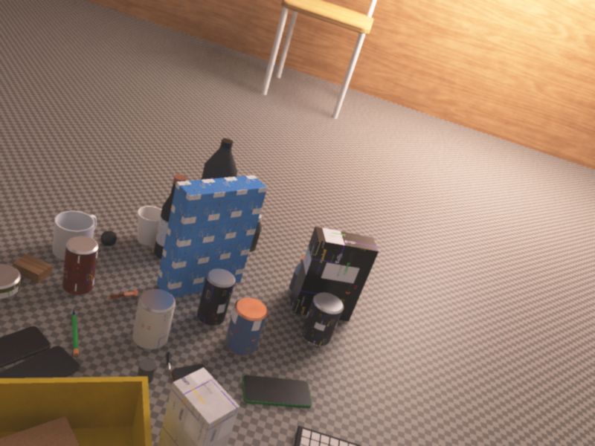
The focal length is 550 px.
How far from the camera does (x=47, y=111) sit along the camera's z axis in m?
1.977

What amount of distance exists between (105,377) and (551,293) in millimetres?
1514

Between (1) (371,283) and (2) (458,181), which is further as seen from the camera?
(2) (458,181)

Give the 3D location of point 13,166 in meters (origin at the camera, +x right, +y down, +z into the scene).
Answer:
(-0.824, -0.163, 1.611)

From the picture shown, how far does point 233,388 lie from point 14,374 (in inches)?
16.22

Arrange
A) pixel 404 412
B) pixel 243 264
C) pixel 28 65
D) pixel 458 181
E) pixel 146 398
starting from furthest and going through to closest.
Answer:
pixel 458 181 > pixel 28 65 > pixel 243 264 > pixel 404 412 > pixel 146 398

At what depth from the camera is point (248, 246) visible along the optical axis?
138.6cm

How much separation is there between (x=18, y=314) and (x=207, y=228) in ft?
1.399

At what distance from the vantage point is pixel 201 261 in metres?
1.311

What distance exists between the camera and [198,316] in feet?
4.199

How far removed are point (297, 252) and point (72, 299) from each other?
2.161ft

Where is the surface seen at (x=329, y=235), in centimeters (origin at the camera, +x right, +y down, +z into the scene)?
(7.7, 2.9, 132.5)

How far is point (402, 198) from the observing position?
86.47 inches

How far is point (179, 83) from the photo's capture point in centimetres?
260.6

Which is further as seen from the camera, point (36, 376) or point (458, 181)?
point (458, 181)

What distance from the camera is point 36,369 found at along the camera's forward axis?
1.037 m

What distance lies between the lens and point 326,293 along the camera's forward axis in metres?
1.320

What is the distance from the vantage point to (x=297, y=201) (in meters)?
1.927

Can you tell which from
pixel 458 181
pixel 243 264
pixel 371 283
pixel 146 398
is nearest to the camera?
pixel 146 398

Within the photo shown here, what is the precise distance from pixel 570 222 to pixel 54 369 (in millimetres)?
2240

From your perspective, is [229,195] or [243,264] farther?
[243,264]

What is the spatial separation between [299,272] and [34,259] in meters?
0.623

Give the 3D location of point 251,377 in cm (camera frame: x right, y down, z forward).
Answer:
(-9.6, 32.6, 116.7)
